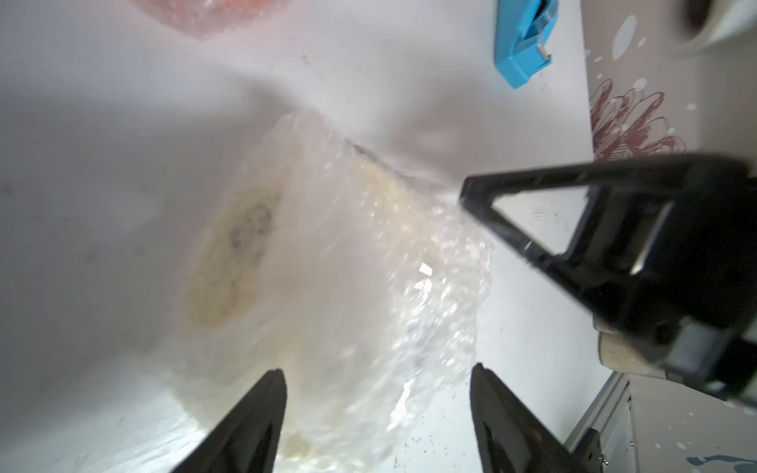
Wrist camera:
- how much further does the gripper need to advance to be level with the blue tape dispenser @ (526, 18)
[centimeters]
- 28 cm
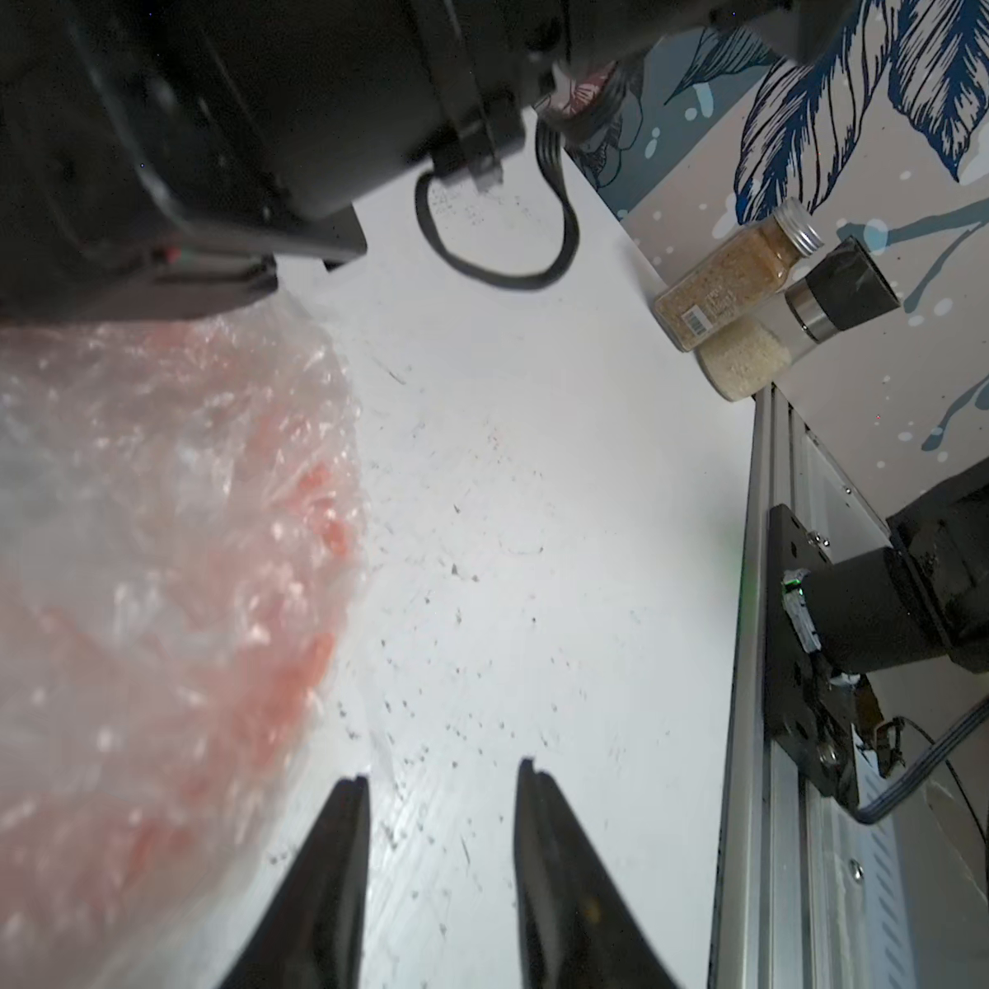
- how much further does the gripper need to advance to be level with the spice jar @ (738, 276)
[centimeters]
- 37 cm
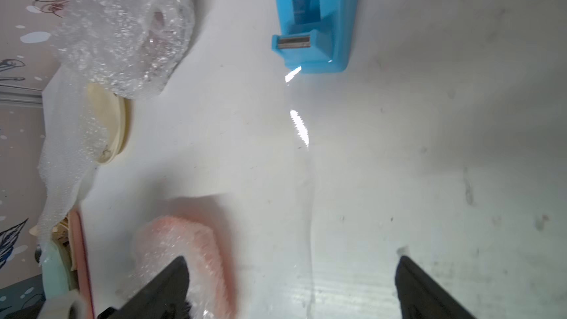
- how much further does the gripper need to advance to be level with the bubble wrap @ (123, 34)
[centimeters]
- 20 cm
